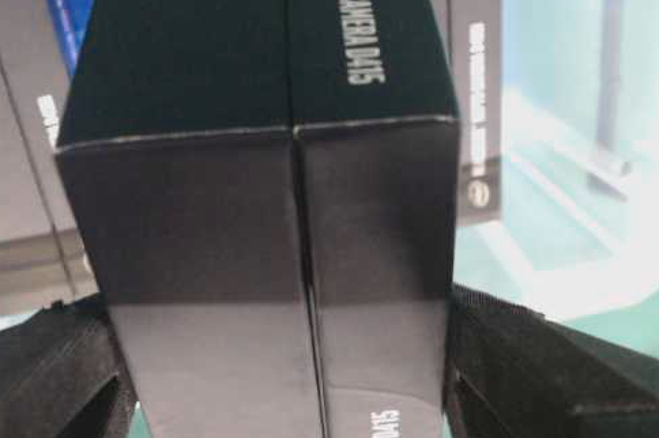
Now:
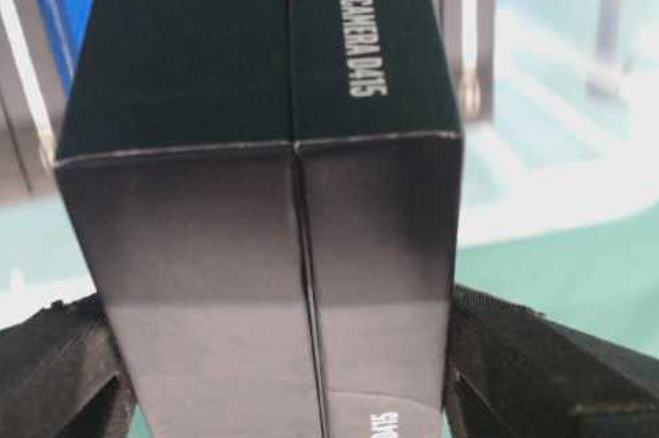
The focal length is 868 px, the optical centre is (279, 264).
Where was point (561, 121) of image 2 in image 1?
[565, 211]
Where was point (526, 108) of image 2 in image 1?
[531, 195]
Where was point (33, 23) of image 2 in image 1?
hidden
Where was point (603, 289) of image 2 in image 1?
hidden
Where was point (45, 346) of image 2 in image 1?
on the gripper
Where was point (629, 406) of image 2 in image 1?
on the gripper
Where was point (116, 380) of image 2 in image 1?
on the gripper
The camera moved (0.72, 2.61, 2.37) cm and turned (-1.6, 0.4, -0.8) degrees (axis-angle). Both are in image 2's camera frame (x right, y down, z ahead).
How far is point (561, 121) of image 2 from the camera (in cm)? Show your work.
In image 1: (565, 211)
Lens distortion: small
Corrected for the turn = (565, 211) rotated by (1.6, -0.4, 0.8) degrees = (560, 191)
Shift in y = 191 − 121 = 70 px
Pixels from centre = 191 − 264 = -73 px
Depth = (focal length × move down − pixels from centre × move ahead) / shift = (868 × 2.61 − (-73) × 2.37) / 70 = (2265.48 − (-173.01)) / 70 = 2438.49 / 70 = 34.8 cm
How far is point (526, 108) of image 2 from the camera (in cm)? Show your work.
In image 1: (531, 195)
Lens distortion: small
Corrected for the turn = (531, 195) rotated by (1.6, -0.4, 0.8) degrees = (526, 174)
Shift in y = 174 − 108 = 66 px
Pixels from centre = 174 − 264 = -90 px
Depth = (focal length × move down − pixels from centre × move ahead) / shift = (868 × 2.61 − (-90) × 2.37) / 66 = (2265.48 − (-213.3)) / 66 = 2478.78 / 66 = 37.6 cm
